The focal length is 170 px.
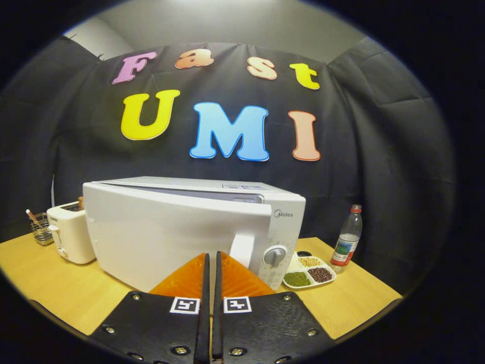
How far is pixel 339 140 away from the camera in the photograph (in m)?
0.767

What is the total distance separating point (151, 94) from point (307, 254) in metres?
1.046

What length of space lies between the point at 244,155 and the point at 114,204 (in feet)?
1.961

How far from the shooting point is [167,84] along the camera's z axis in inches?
25.88

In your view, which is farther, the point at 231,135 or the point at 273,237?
the point at 231,135

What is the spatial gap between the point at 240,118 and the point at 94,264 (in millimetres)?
827

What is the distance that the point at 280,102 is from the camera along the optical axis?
75.3cm

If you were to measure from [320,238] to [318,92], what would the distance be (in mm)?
961

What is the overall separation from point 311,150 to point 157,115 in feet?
2.524

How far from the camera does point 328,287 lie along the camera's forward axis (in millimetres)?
268

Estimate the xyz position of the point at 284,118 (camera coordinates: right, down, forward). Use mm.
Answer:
(220, -362, 752)

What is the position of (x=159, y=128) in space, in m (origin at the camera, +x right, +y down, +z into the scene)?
(-0.364, -0.285, 0.649)

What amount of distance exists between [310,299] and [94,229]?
0.446m

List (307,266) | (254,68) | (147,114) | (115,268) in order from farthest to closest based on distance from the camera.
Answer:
(254,68) → (147,114) → (307,266) → (115,268)

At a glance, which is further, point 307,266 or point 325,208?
point 325,208

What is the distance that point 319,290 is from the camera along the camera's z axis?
10.41 inches

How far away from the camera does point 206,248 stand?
0.488 feet

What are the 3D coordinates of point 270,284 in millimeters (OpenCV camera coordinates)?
(66, 227, 264)

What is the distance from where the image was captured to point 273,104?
0.745 m

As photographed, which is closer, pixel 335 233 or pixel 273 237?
pixel 273 237

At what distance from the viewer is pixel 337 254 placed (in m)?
0.346

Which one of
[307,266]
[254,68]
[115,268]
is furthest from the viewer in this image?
[254,68]

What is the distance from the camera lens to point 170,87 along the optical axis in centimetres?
66.1
